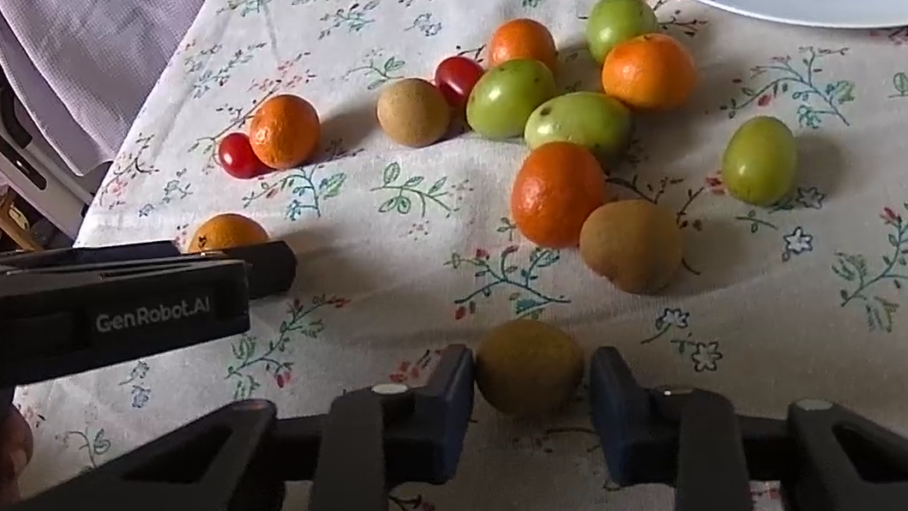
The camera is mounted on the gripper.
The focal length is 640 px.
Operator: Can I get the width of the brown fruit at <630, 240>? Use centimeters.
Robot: Around 2.9 centimeters
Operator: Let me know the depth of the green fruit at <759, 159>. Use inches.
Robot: Around 7.2 inches
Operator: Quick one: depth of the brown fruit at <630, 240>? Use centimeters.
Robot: Around 17.4 centimeters
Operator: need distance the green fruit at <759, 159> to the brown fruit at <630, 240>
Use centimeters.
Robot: Around 4.9 centimeters
